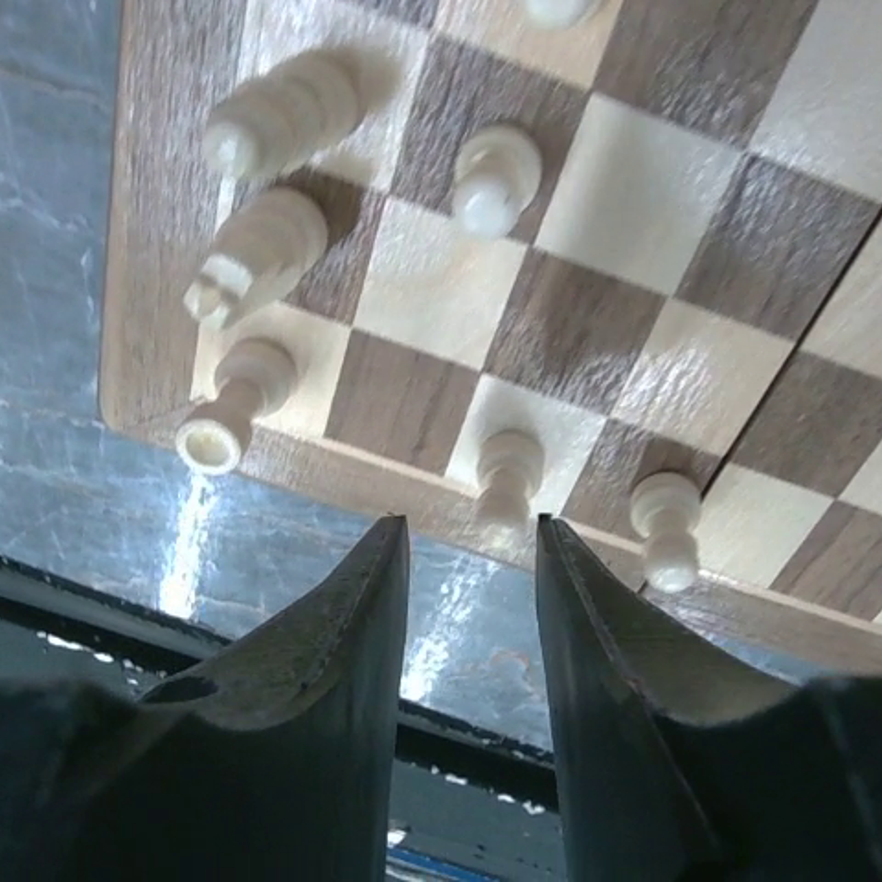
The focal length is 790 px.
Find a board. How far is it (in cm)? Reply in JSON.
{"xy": [809, 276], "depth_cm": 15.4}
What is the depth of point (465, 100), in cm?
14.4
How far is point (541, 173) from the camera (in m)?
0.15
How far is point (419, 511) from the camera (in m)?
0.20
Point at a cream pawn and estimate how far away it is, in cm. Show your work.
Pixel: (506, 474)
Opposite edges: (475, 473), (541, 482)
Span in pixels = sqrt((541 - 475)^2 + (482 - 473)^2) = 67 px
Real span ≈ 1.5 cm
Distance = focal length * real span / span in pixels = 790 * 1.5 / 67 = 17.7 cm
